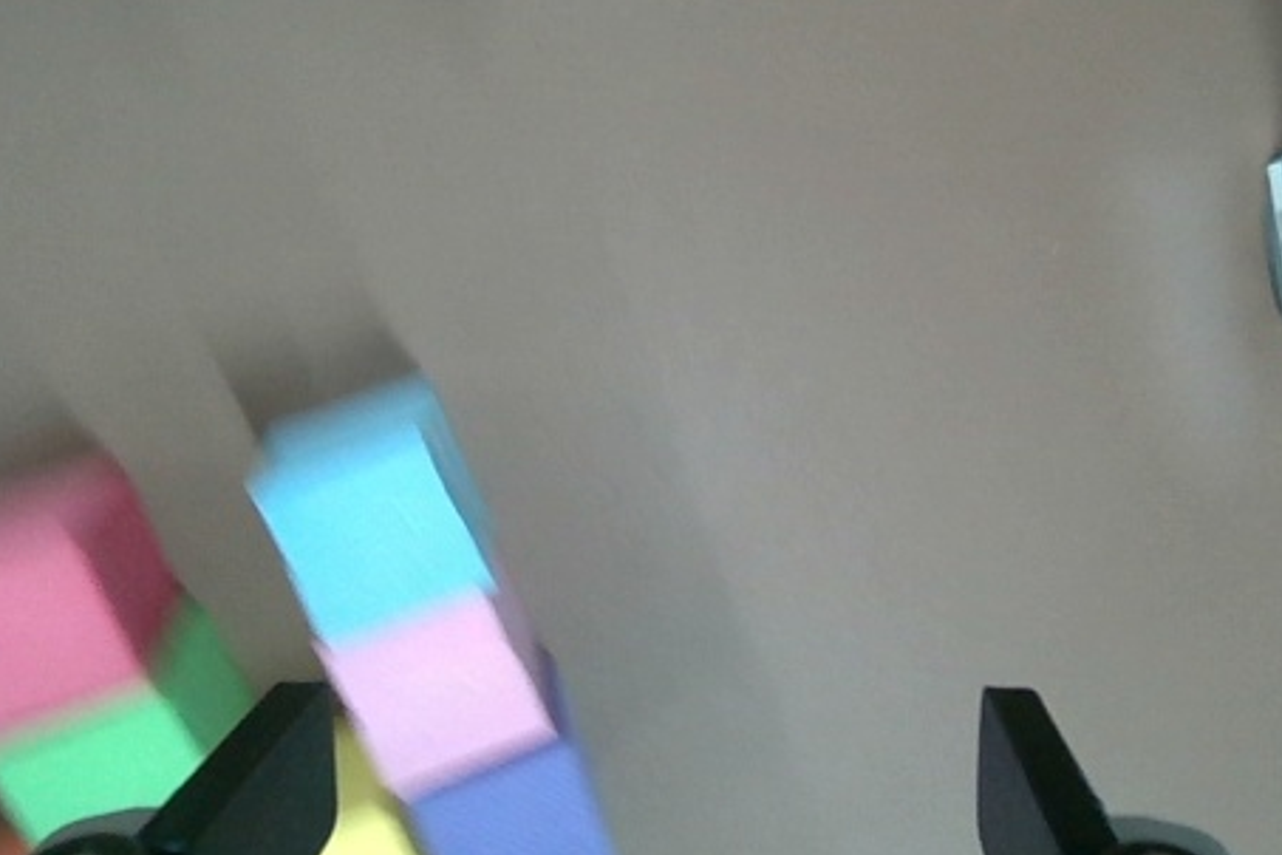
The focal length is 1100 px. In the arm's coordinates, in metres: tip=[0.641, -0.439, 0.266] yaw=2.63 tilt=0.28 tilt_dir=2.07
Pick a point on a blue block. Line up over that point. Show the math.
Blue block: at (366, 494)
Where the gripper would land: (529, 343)
Gap right in the image ≈ -0.059 m
Gap up in the image ≈ -0.031 m
Image right, in the arm's axes = (cos(yaw), sin(yaw)) = (cos(2.63), sin(2.63)) = (-0.872, 0.490)
Image up, in the arm's axes = (-sin(yaw), cos(yaw)) = (-0.490, -0.872)
Move = gap right × image right + gap up × image up = -0.059 × (-0.872, 0.490) + (-0.031) × (-0.490, -0.872) = (0.067, -0.002) m
New position = tip + move = (0.641, -0.439) + (0.067, -0.002) = (0.708, -0.441) m
Distance to move = √(0.067² + (-0.002)²) = 0.067 m
Lined up to begin with (within 0.02 m)? 0.067 ≥ 0.02, so no
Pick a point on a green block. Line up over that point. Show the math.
Green block: at (128, 748)
Where the gripper would land: (529, 343)
Gap right in the image ≈ -0.143 m
Gap up in the image ≈ -0.115 m
Image right, in the arm's axes = (cos(yaw), sin(yaw)) = (cos(2.63), sin(2.63)) = (-0.872, 0.490)
Image up, in the arm's axes = (-sin(yaw), cos(yaw)) = (-0.490, -0.872)
Move = gap right × image right + gap up × image up = -0.143 × (-0.872, 0.490) + (-0.115) × (-0.490, -0.872) = (0.181, 0.030) m
New position = tip + move = (0.641, -0.439) + (0.181, 0.030) = (0.822, -0.409) m
Distance to move = √(0.181² + 0.030²) = 0.183 m
Lined up to begin with (within 0.02 m)? 0.183 ≥ 0.02, so no
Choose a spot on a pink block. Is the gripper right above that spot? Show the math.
Pink block: at (26, 604)
Where the gripper would land: (529, 343)
Gap right in the image ≈ -0.165 m
Gap up in the image ≈ -0.059 m
Image right, in the arm's axes = (cos(yaw), sin(yaw)) = (cos(2.63), sin(2.63)) = (-0.872, 0.490)
Image up, in the arm's axes = (-sin(yaw), cos(yaw)) = (-0.490, -0.872)
Move = gap right × image right + gap up × image up = -0.165 × (-0.872, 0.490) + (-0.059) × (-0.490, -0.872) = (0.173, -0.029) m
New position = tip + move = (0.641, -0.439) + (0.173, -0.029) = (0.814, -0.468) m
Distance to move = √(0.173² + (-0.029)²) = 0.175 m
Lined up (within 0.02 m)? 0.175 ≥ 0.02, so no
